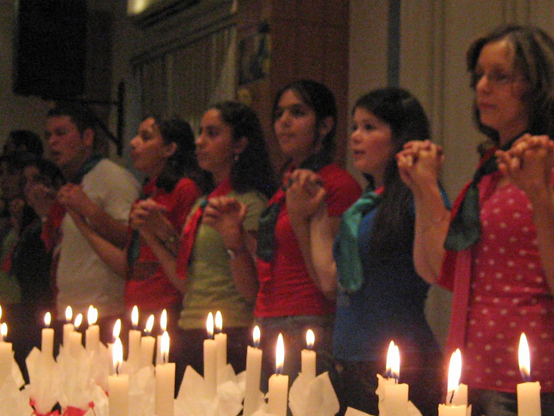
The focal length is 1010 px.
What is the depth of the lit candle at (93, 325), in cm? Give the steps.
Opposite edges: (92, 305), (92, 350)
True size ~ 8.9 cm
Apparent size = 350 - 305 = 45 px
Depth = focal length * true size / apparent size = 1010 * 8.9 / 45 = 199.8 cm
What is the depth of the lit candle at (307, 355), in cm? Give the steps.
Opposite edges: (308, 329), (308, 376)
True size ~ 6.8 cm
Apparent size = 376 - 329 = 47 px
Depth = focal length * true size / apparent size = 1010 * 6.8 / 47 = 146.1 cm
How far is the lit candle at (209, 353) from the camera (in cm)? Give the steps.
Opposite edges: (210, 312), (209, 395)
True size ~ 13.9 cm
Apparent size = sqrt((210 - 209)**2 + (395 - 312)**2) = 83 px
Depth = focal length * true size / apparent size = 1010 * 13.9 / 83 = 169.1 cm
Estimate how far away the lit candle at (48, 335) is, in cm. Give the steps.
Opposite edges: (49, 311), (47, 359)
True size ~ 9.2 cm
Apparent size = sqrt((49 - 47)**2 + (359 - 311)**2) = 48 px
Depth = focal length * true size / apparent size = 1010 * 9.2 / 48 = 193.6 cm
